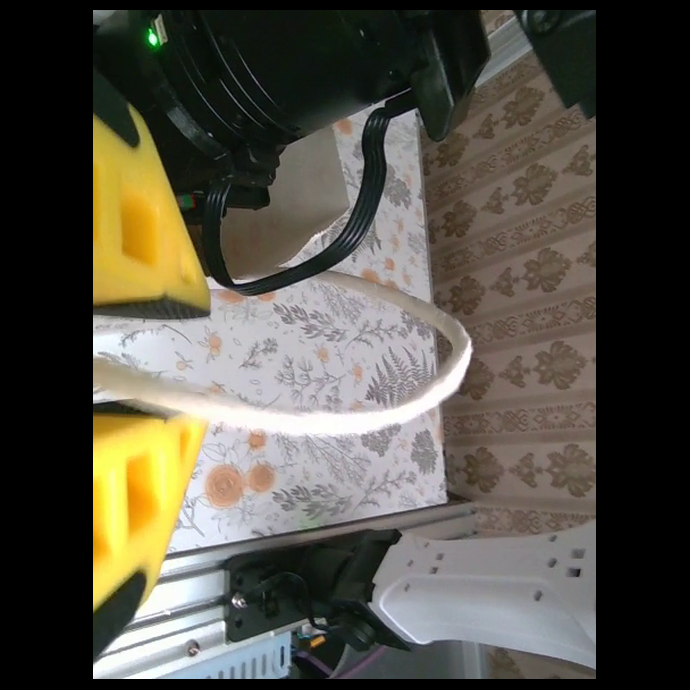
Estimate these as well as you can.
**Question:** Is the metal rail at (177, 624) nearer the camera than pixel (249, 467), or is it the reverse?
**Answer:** The metal rail at (177, 624)

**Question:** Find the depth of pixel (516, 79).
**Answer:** 72.5 cm

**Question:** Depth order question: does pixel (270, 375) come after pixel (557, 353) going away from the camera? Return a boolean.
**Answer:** False

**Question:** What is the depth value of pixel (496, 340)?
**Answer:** 68.4 cm

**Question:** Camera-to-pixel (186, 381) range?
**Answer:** 41.5 cm

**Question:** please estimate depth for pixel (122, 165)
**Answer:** 6.2 cm

